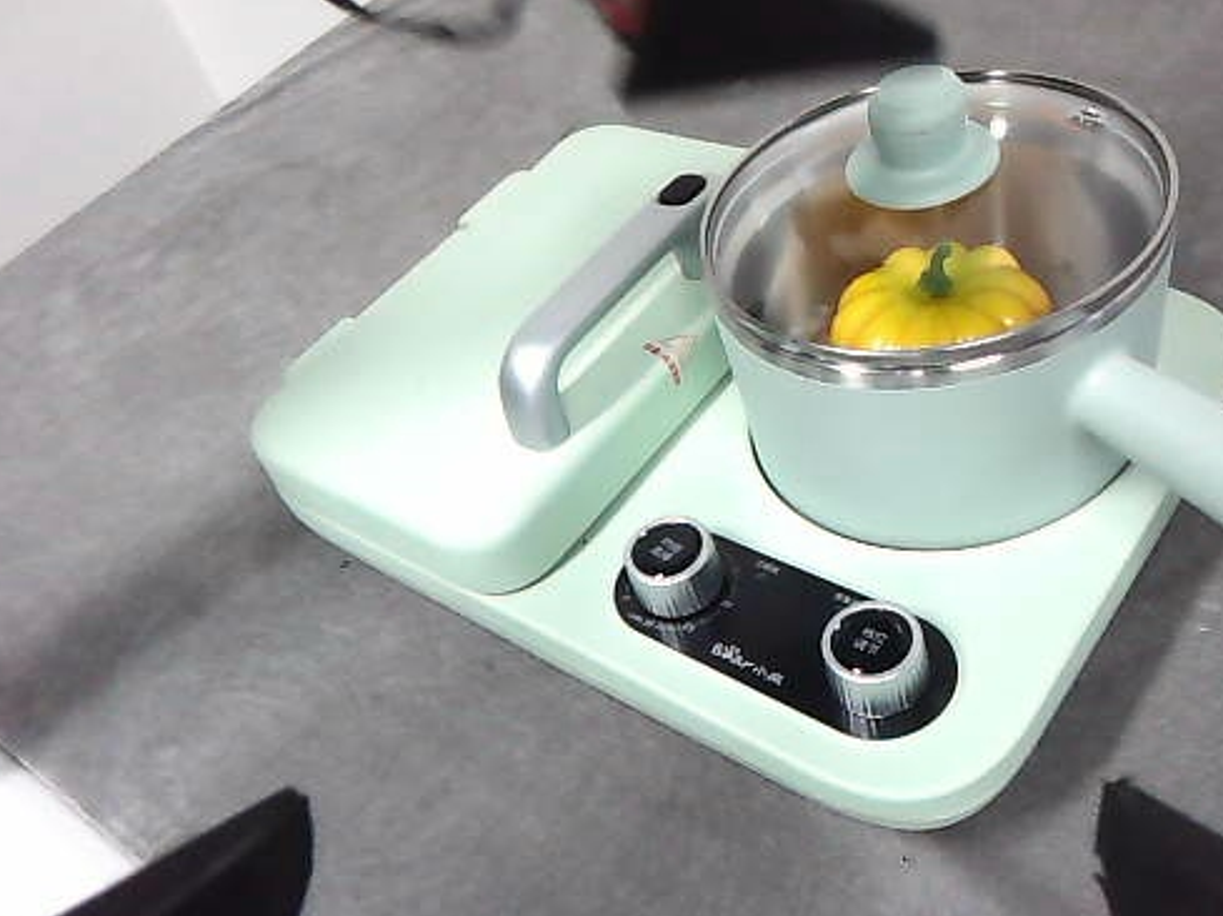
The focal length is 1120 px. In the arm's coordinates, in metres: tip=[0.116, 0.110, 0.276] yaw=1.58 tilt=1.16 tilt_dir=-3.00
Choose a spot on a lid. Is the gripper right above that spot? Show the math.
Lid: at (944, 178)
Going straight down, the gripper lands: below the picture
Offset right in the picture: about 0.055 m
Offset up in the picture: about 0.271 m
Picture right, in the arm's axes = (cos(yaw), sin(yaw)) = (cos(1.58), sin(1.58)) = (-0.009, 1.000)
Picture up, in the arm's axes = (-sin(yaw), cos(yaw)) = (-1.000, -0.009)
Move = offset right * picture right + offset up * picture up = 0.055 * (-0.009, 1.000) + 0.271 * (-1.000, -0.009) = (-0.271, 0.053) m
Goal = tip + move = (0.116, 0.110) + (-0.271, 0.053) = (-0.155, 0.163) m
Distance to move = sqrt((-0.271)^2 + 0.053^2) = 0.276 m
Lined up (within 0.02 m)? 0.276 >= 0.02, so no
